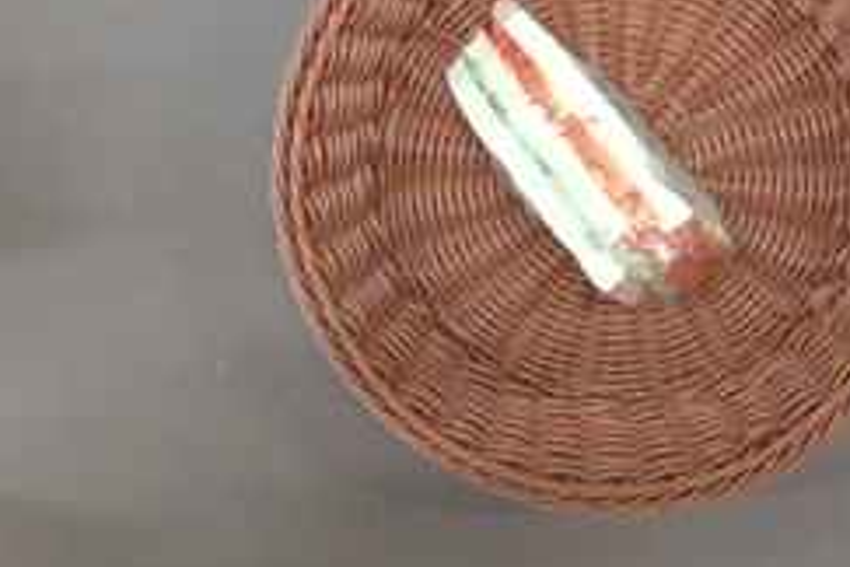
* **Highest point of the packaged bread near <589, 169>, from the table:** 5.1 inches
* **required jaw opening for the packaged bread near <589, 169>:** 2.1 inches
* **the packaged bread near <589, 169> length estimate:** 5.5 inches
